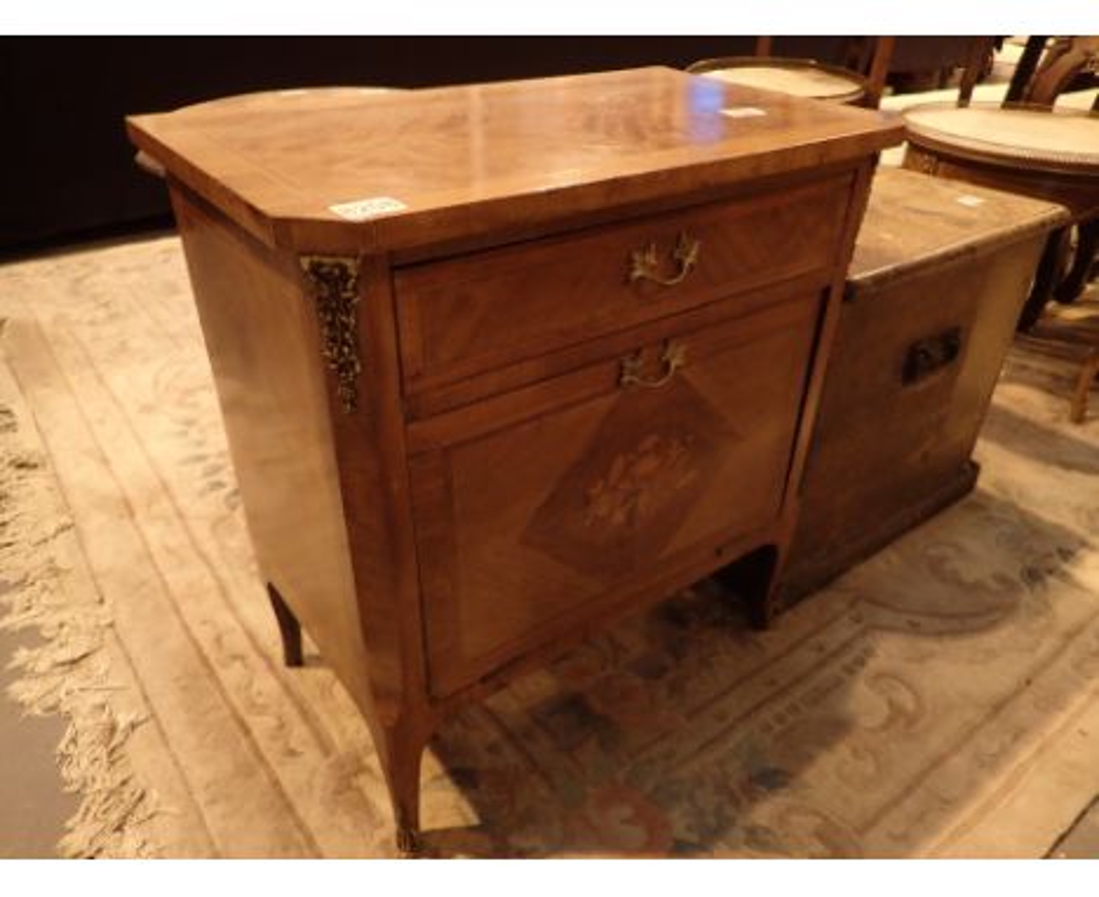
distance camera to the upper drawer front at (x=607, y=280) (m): 1.11
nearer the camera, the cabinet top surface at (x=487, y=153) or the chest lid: cabinet top surface
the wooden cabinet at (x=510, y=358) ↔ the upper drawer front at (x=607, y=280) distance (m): 0.12
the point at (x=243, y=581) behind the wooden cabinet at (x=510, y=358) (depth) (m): 0.66
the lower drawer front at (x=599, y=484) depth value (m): 1.26
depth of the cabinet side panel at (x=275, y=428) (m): 1.21
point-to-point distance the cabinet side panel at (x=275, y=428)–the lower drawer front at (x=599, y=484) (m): 0.36
